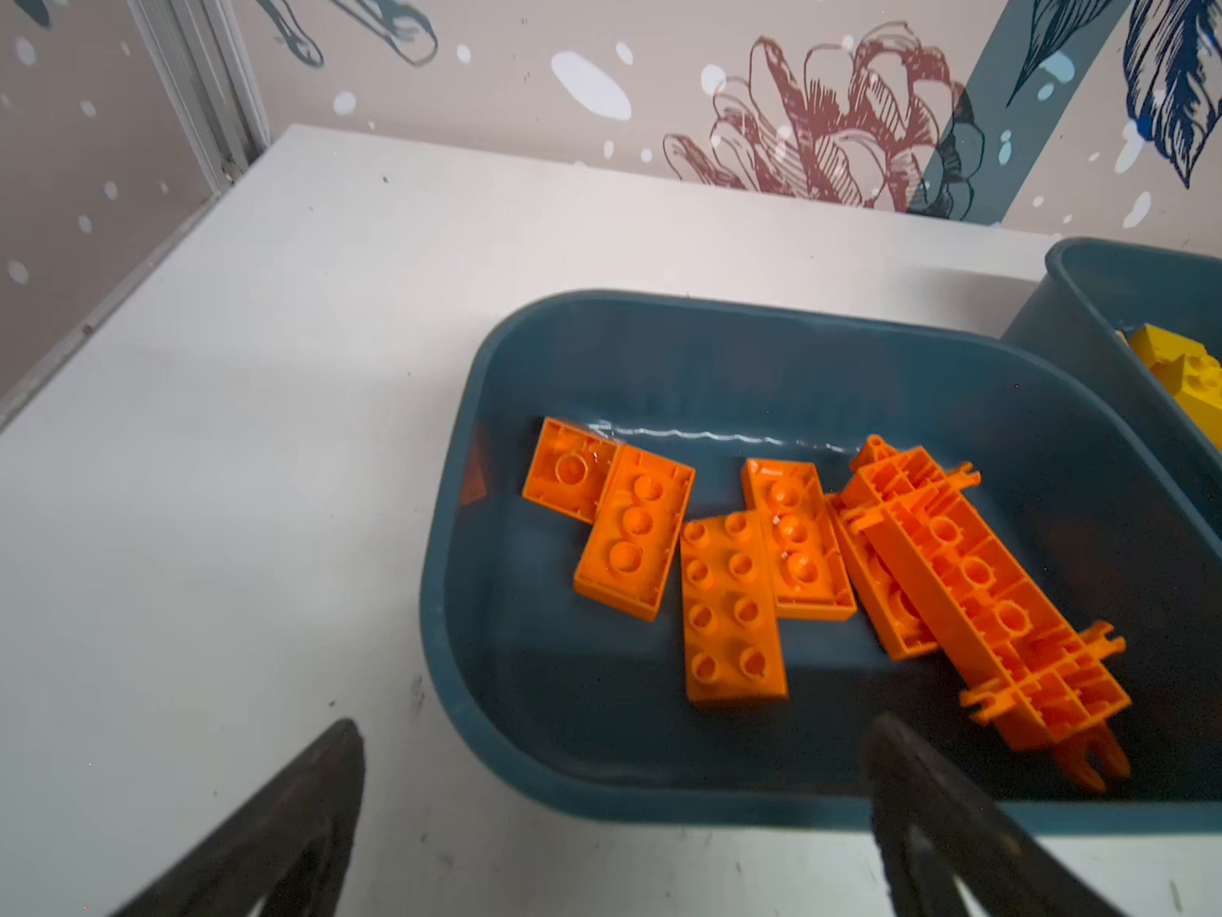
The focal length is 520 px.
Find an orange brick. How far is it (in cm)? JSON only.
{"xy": [623, 568], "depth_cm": 19.2}
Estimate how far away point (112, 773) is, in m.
0.146
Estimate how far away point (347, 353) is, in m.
0.254
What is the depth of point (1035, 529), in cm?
21.9
